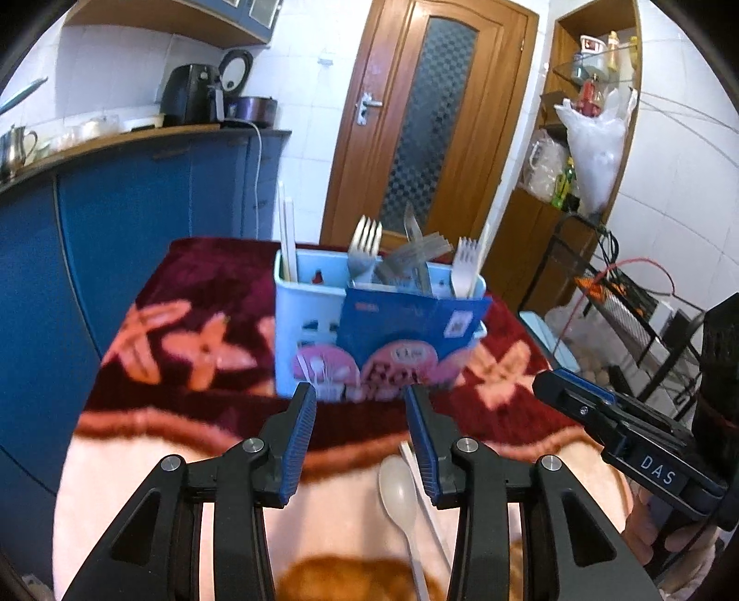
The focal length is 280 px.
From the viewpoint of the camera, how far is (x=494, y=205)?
1345mm

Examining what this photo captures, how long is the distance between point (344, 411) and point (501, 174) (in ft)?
4.92

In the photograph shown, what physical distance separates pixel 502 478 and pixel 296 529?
15.5 centimetres

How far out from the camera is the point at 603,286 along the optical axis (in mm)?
407

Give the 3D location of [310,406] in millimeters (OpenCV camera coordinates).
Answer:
(-22, 37, 111)

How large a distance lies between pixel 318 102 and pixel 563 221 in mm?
1284

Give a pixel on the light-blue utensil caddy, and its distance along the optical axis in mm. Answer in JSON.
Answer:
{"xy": [296, 324], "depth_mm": 199}

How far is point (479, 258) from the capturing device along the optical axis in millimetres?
264

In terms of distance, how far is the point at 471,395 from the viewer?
0.28 metres

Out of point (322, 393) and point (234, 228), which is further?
point (234, 228)

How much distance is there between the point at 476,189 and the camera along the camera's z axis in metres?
1.31

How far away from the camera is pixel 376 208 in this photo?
1434mm

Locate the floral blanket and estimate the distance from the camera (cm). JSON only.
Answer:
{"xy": [185, 333], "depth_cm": 26.2}

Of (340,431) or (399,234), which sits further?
(399,234)

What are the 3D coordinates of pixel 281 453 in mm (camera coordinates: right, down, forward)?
(-24, 41, 75)

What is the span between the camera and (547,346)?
511 millimetres

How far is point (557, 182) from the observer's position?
900 mm

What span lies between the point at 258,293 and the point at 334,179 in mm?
1213

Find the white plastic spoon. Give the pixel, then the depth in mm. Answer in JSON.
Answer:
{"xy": [400, 490], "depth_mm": 181}

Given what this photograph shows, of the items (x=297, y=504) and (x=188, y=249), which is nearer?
(x=297, y=504)
